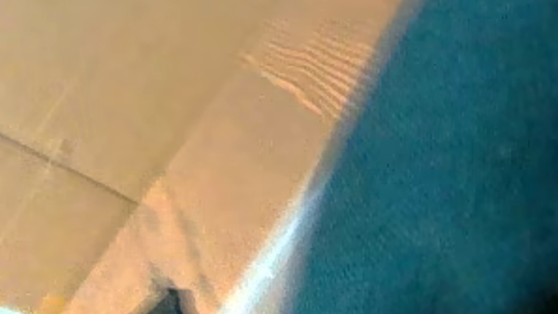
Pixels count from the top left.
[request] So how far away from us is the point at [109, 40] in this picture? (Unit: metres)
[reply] ~0.79 m.
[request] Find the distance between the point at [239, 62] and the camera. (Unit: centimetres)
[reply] ~84 cm.
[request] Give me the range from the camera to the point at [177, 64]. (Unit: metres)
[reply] ~0.83 m.
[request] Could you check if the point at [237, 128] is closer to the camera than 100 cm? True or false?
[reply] True.
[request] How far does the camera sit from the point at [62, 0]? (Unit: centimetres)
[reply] ~76 cm.
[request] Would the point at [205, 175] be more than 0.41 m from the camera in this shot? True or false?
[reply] True.
